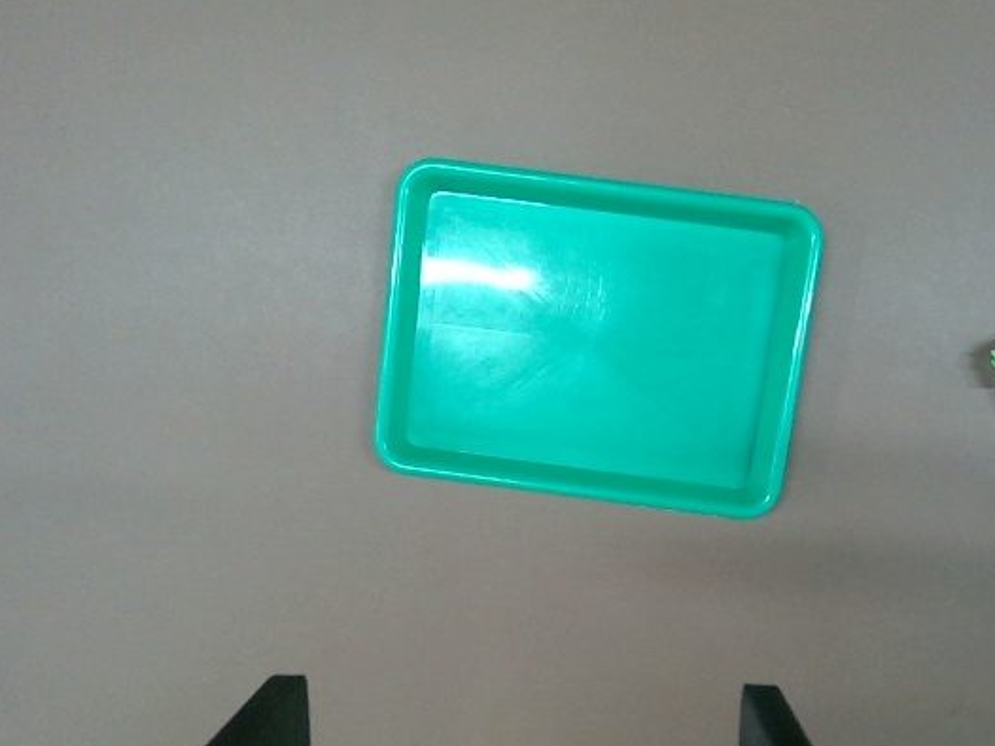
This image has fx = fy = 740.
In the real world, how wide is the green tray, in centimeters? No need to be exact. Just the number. 34
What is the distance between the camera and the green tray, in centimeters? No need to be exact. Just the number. 61
